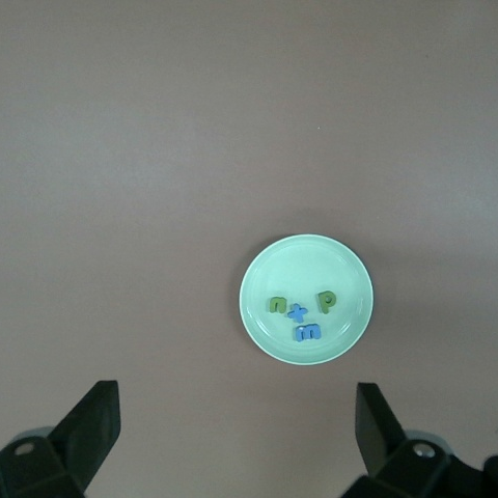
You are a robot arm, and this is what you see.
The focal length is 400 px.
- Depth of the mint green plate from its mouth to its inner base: 2.3 cm
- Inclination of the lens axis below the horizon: 83°
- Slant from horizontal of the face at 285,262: 2°
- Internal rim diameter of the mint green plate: 18.8 cm
